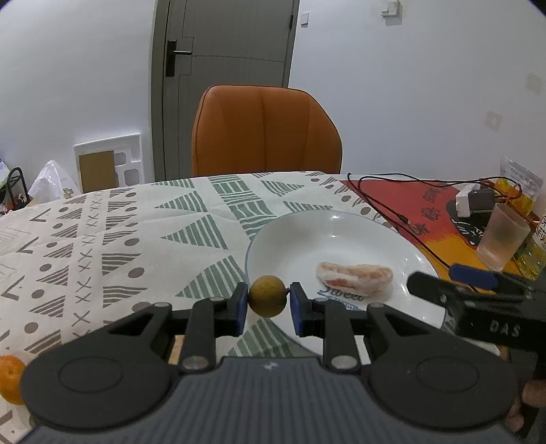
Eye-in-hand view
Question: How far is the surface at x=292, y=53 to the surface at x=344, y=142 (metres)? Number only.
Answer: 0.801

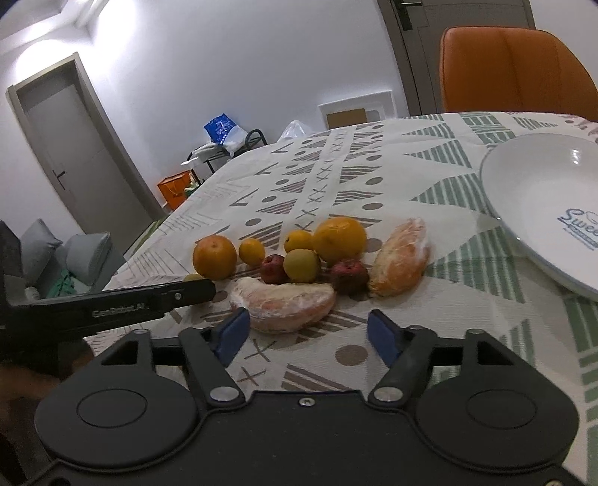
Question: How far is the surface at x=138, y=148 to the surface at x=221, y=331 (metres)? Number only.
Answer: 2.871

